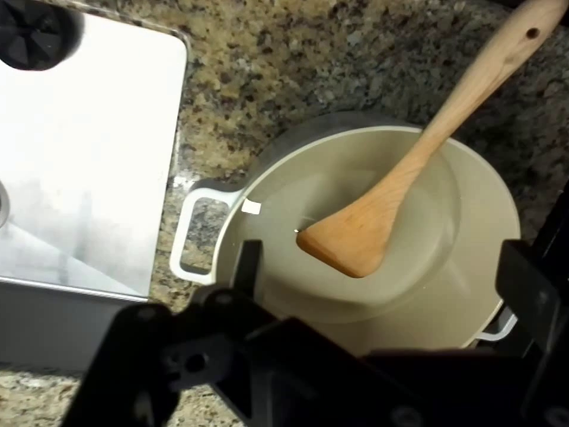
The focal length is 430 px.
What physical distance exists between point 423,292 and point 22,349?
472mm

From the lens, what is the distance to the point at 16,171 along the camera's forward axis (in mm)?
565

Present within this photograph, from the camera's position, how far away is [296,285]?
1.446 ft

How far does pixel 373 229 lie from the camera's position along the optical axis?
0.349 m

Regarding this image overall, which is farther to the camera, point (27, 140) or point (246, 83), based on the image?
point (27, 140)

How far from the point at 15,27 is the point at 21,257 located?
0.303 meters

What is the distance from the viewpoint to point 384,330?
43.5cm

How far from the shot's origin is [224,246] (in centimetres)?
33.7

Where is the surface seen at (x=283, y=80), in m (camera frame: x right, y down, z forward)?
(0.000, -0.116, 0.379)

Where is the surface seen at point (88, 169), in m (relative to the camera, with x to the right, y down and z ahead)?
(-0.252, -0.056, 0.570)

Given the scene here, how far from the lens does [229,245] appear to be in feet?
1.158

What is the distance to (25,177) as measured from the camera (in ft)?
1.868

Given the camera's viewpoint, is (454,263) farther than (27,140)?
No

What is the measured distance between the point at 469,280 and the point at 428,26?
226 mm

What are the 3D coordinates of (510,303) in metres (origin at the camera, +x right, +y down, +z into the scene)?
(0.078, 0.031, 0.148)

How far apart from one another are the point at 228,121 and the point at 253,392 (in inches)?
12.58

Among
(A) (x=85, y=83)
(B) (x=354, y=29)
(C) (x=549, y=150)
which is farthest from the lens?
(A) (x=85, y=83)

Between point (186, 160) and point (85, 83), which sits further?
point (85, 83)

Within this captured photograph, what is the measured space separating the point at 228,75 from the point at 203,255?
0.553ft

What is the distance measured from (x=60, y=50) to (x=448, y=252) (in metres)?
0.457

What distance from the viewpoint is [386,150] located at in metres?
0.362

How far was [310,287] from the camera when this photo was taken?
17.41 inches

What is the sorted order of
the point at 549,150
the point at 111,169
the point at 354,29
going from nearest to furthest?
1. the point at 354,29
2. the point at 549,150
3. the point at 111,169
